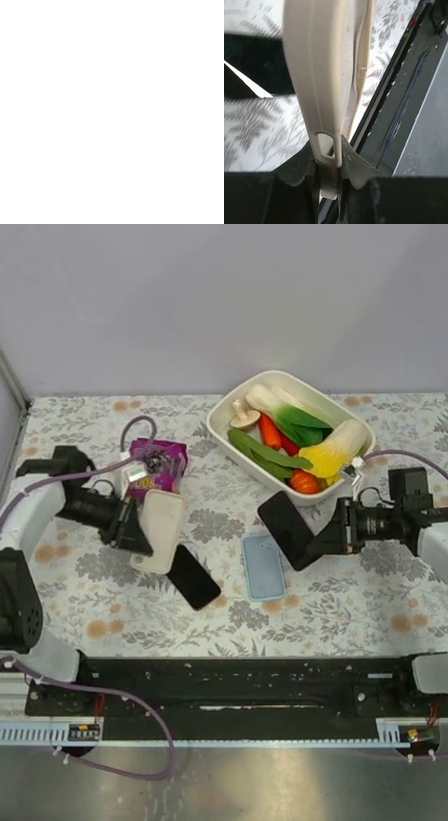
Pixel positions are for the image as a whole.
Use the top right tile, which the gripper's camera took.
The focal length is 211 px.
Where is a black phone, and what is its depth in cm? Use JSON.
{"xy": [256, 67], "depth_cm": 23.7}
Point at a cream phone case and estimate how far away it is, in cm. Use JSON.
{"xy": [320, 61], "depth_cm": 5.7}
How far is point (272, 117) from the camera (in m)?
0.263
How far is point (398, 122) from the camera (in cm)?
43.4
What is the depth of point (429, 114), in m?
0.517
